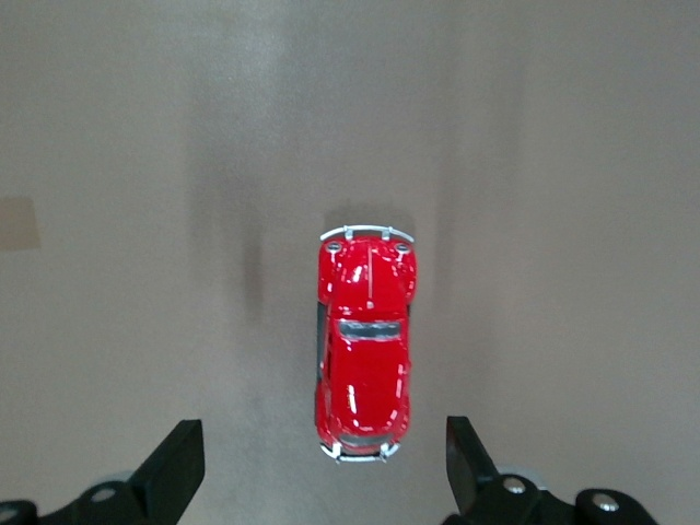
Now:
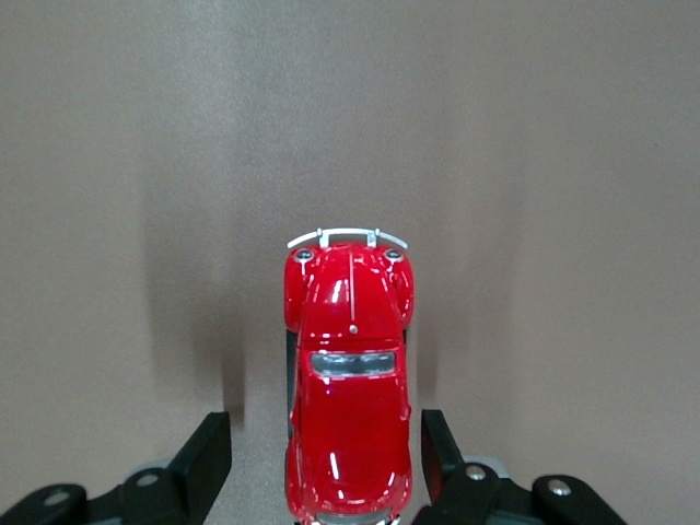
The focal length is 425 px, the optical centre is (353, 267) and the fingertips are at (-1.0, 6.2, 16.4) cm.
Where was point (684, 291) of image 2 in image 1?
[638, 277]
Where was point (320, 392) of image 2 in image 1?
[344, 350]
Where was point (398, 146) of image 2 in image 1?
[409, 157]
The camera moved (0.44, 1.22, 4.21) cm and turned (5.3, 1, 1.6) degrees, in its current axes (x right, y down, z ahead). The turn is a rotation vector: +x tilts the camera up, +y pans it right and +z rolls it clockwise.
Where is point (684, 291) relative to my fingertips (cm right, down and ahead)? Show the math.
Same point in image 1: (638, 277)
Lens distortion: small
With the camera's turn undone = (638, 277) rotated by (-5.3, -1, -1.6) degrees = (630, 308)
Parallax in x = 630 - 684 = -54 px
Pixels from centre = 630 - 353 = 277 px
Depth = (focal length · move right - pixels from centre · move ahead) / parallax = (425 · 0.44 - 277 · 4.21) / (-54) = (187 - 1166.17) / (-54) = -979.17 / (-54) = 18.1 cm
Right of the camera = (x - centre x) · depth / focal length = (684 - 353) · 18.1 / 425 = 14.1 cm
Down from the camera = (y - centre y) · depth / focal length = (291 - 267) · 18.1 / 425 = 1.0 cm
From the fingertips = (right, down, depth) - fingertips = (14.1, 1.0, 18.1) - (-1.0, 6.2, 16.4) = (15.1, -5.2, 1.7) cm
Between the fingers? no
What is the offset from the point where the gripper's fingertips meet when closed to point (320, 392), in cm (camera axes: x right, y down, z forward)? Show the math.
Same point in image 1: (344, 350)
Lens distortion: small
With the camera's turn undone = (344, 350) rotated by (-5.3, -1, -1.6) degrees = (339, 392)
Parallax in x = 339 - 320 = 19 px
Pixels from centre = 339 - 353 = -14 px
Depth = (focal length · move right - pixels from centre · move ahead) / parallax = (425 · 0.44 - (-14) · 4.21) / 19 = (187 - (-58.94)) / 19 = 245.94 / 19 = 12.9 cm
Right of the camera = (x - centre x) · depth / focal length = (320 - 353) · 12.9 / 425 = -1.0 cm
Down from the camera = (y - centre y) · depth / focal length = (392 - 267) · 12.9 / 425 = 3.8 cm
From the fingertips = (right, down, depth) - fingertips = (-1.0, 3.8, 12.9) - (-1.0, 6.2, 16.4) = (0.0, -2.4, -3.5) cm
Between the fingers? no
